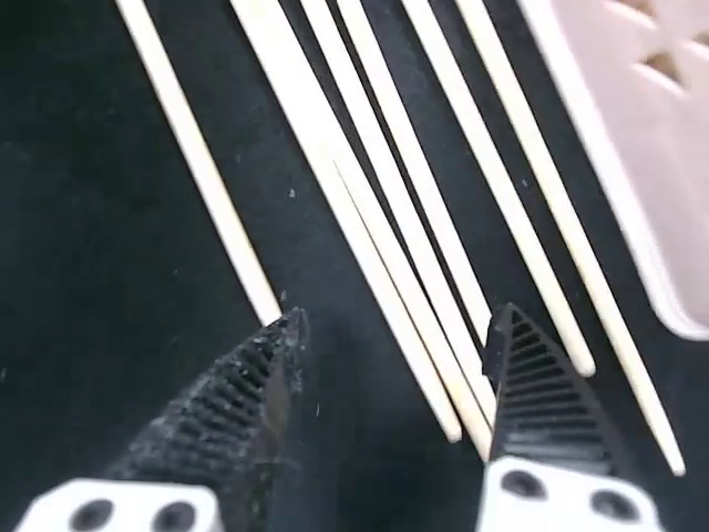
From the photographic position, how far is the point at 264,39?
0.137 m

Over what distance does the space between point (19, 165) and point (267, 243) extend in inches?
2.63

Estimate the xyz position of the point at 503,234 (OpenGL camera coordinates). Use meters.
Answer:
(0.046, 0.007, -0.150)

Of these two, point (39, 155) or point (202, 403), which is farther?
point (39, 155)

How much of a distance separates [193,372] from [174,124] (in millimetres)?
68

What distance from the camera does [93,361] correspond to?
5.40 inches

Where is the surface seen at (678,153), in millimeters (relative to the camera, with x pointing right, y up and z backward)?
(80, 25, -121)

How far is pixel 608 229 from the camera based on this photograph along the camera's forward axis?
153mm

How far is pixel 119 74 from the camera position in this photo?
13.3 cm

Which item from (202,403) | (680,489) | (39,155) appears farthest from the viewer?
(680,489)

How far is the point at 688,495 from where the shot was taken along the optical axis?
0.537ft

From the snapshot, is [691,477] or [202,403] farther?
[691,477]

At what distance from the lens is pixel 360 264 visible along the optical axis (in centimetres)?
14.4

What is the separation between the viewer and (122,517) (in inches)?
2.73

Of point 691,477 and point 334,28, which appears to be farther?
point 691,477

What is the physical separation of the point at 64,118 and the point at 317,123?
66 millimetres

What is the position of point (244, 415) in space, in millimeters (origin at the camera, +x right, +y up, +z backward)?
(-19, -29, -94)

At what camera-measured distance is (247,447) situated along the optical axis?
0.288ft

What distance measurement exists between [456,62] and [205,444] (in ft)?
0.389

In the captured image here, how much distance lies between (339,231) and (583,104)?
78 mm

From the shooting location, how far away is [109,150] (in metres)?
0.134

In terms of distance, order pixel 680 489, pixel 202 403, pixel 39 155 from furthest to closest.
pixel 680 489 → pixel 39 155 → pixel 202 403

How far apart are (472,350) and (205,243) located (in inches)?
3.28
